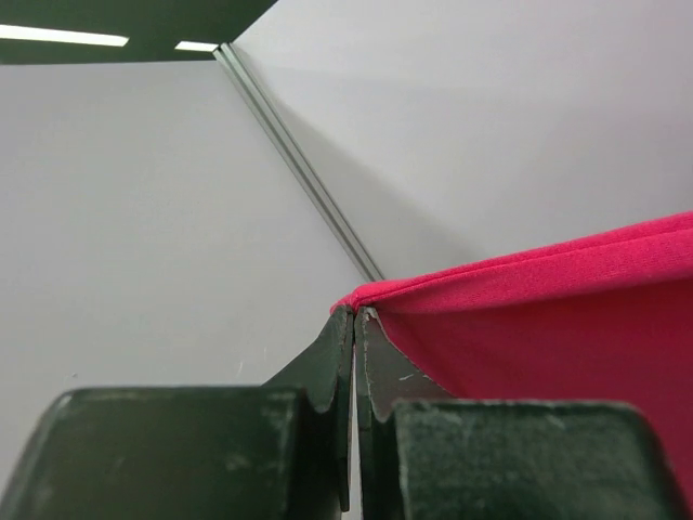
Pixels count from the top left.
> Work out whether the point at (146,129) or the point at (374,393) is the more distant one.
point at (146,129)
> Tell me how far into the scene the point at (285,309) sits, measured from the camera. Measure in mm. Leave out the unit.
641
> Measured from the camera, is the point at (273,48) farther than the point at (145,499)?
yes
